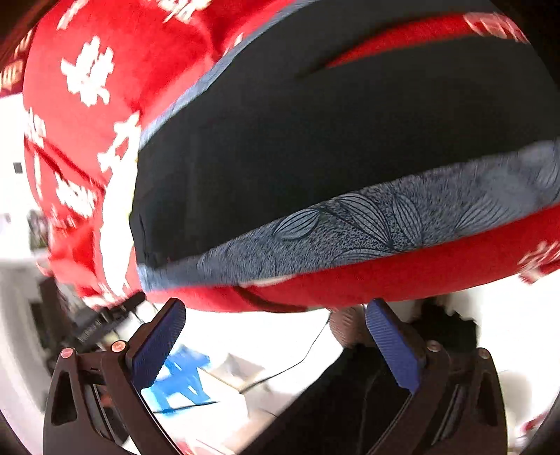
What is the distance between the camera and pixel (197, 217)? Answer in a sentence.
The distance between the lens and pixel (197, 217) is 23.2cm.
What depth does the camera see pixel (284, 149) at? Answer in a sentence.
In this image, the depth of pixel (284, 149) is roughly 16.7cm.
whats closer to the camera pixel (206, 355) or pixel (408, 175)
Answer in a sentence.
Of pixel (206, 355) and pixel (408, 175), the one in front from the camera's view is pixel (408, 175).
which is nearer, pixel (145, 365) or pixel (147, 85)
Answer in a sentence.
When pixel (145, 365) and pixel (147, 85) are compared by distance to the camera, the closer is pixel (145, 365).
